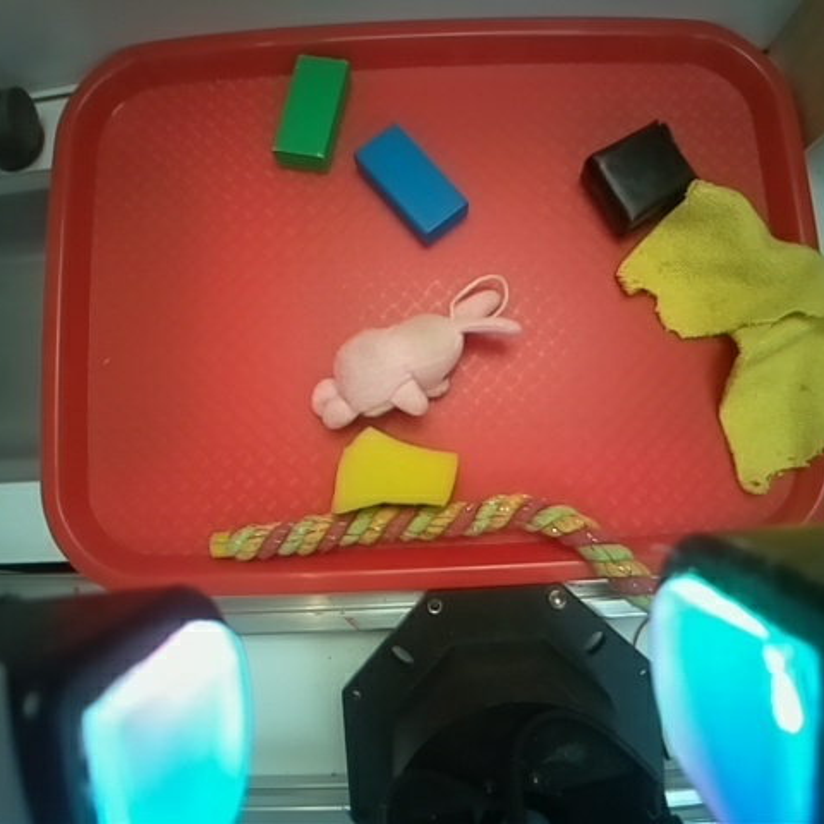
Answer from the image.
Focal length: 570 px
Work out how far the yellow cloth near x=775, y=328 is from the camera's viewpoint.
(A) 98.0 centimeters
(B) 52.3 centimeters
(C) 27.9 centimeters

(C) 27.9 centimeters

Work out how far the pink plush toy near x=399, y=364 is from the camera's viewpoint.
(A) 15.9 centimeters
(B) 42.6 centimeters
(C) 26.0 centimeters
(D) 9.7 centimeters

(C) 26.0 centimeters

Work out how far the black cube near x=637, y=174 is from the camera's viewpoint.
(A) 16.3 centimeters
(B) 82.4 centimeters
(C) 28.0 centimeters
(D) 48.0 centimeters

(C) 28.0 centimeters

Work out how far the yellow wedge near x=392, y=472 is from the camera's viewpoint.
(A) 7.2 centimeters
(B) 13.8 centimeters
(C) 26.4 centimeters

(C) 26.4 centimeters

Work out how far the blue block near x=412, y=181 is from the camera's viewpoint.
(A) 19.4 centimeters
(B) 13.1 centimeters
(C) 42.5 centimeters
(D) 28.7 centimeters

(D) 28.7 centimeters

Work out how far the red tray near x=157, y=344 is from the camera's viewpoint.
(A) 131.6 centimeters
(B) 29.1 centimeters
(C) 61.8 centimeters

(B) 29.1 centimeters

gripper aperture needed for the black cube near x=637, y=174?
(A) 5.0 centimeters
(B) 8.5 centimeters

(A) 5.0 centimeters

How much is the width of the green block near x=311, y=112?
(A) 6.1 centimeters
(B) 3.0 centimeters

(B) 3.0 centimeters

